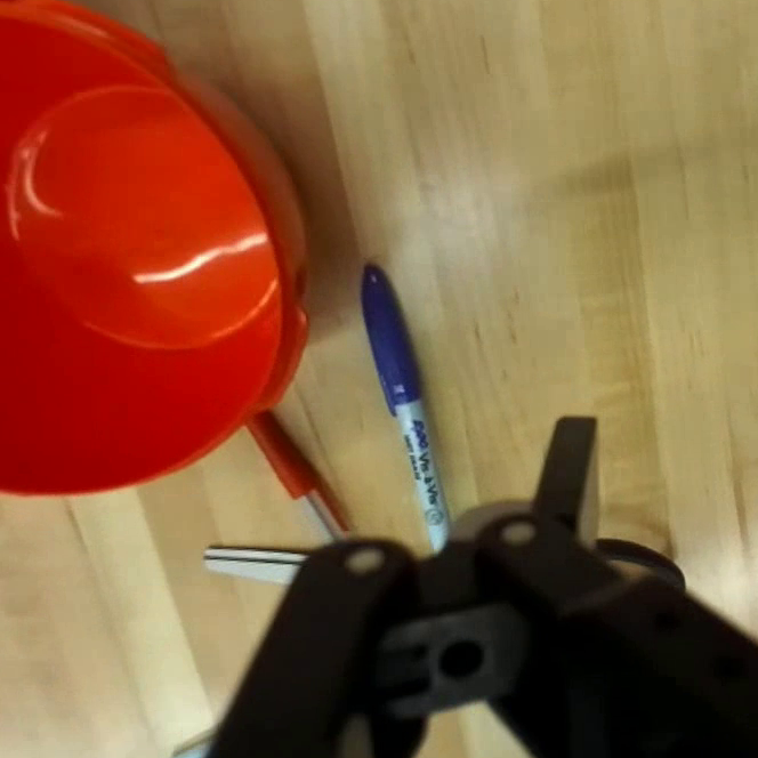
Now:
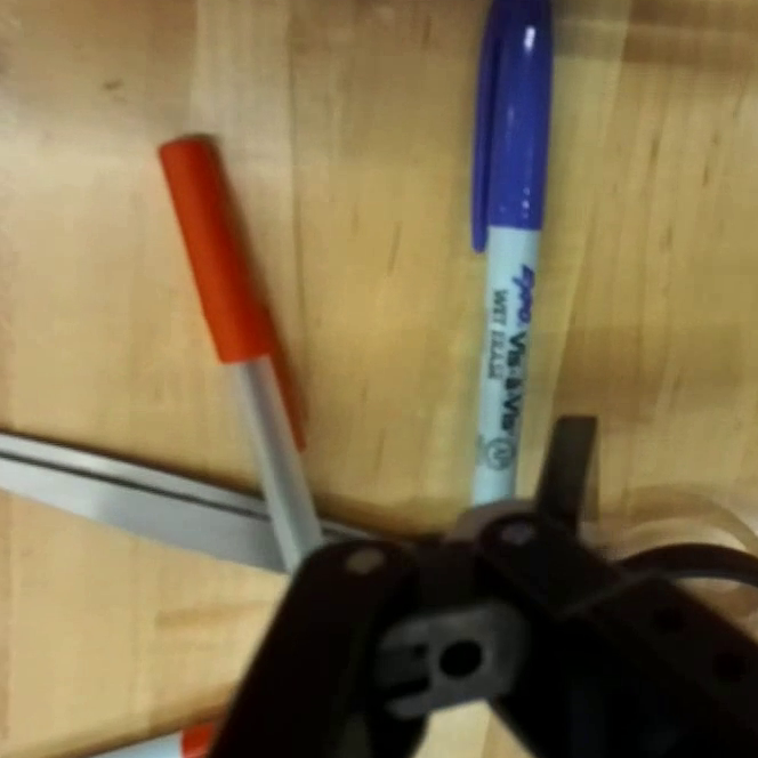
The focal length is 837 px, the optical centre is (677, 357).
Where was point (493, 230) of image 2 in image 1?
[397, 407]
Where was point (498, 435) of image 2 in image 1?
[430, 507]
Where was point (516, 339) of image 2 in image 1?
[422, 457]
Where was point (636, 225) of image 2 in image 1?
[483, 373]
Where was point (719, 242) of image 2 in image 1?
[536, 368]
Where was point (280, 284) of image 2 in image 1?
[313, 453]
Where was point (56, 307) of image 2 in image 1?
[222, 488]
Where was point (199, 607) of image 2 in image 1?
hidden
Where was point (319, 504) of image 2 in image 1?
hidden
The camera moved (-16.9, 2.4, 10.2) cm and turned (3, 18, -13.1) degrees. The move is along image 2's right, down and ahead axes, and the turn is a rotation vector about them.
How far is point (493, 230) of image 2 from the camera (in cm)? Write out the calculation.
Match in image 1: (397, 407)
Lens distortion: small
Without the rotation = (397, 407) rotated by (-3, -18, 13.1) degrees = (48, 353)
Shift in x = 48 − 493 = -445 px
Pixels from centre = 48 − 677 = -629 px
Depth = (focal length × move right − pixels from centre × move ahead) ÷ shift = (837 × (-16.9) − (-629) × 10.2) ÷ (-445) = (-14145.3 − (-6415.8)) ÷ (-445) = -7729.5 ÷ (-445) = 17.4 cm
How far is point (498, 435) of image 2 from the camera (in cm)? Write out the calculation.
Match in image 1: (430, 507)
Lens distortion: small
Without the rotation = (430, 507) rotated by (-3, -18, 13.1) degrees = (60, 477)
Shift in x = 60 − 498 = -438 px
Pixels from centre = 60 − 677 = -617 px
Depth = (focal length × move right − pixels from centre × move ahead) ÷ shift = (837 × (-16.9) − (-617) × 10.2) ÷ (-438) = (-14145.3 − (-6293.4)) ÷ (-438) = -7851.9 ÷ (-438) = 17.9 cm
